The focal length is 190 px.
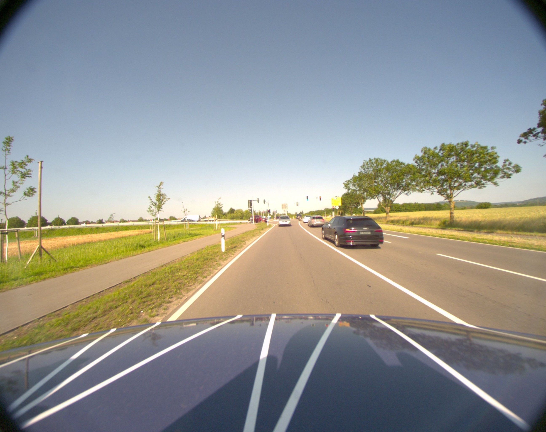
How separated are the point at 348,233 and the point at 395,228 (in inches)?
661

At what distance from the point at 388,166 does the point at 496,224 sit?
759 inches

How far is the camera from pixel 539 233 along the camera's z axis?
44.8ft

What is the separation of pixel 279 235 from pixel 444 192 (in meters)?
23.1

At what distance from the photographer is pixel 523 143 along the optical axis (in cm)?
1273

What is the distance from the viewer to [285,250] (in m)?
9.11

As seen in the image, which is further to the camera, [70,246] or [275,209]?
[275,209]

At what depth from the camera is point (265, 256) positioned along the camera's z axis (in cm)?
793

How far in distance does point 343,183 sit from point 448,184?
32.5 metres

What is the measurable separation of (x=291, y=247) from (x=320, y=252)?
2.02 meters

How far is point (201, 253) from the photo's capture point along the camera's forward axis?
9451 millimetres

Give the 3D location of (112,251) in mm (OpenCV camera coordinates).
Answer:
(-9461, 1951, 11198)

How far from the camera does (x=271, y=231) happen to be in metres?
20.9

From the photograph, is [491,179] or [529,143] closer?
[529,143]

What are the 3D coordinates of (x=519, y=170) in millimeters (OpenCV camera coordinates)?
(22762, -4376, 17766)

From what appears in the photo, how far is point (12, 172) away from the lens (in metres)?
10.4

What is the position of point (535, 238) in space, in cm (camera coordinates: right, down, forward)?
(1652, 131, 1209)

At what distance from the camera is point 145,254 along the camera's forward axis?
10.6m

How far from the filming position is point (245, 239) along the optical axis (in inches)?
554

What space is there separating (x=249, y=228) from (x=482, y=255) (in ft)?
82.7

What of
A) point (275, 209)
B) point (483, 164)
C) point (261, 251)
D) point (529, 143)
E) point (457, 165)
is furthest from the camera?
point (275, 209)

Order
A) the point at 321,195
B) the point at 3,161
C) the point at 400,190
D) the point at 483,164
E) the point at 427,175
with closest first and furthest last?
1. the point at 3,161
2. the point at 483,164
3. the point at 427,175
4. the point at 400,190
5. the point at 321,195

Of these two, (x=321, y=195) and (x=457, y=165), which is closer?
(x=457, y=165)
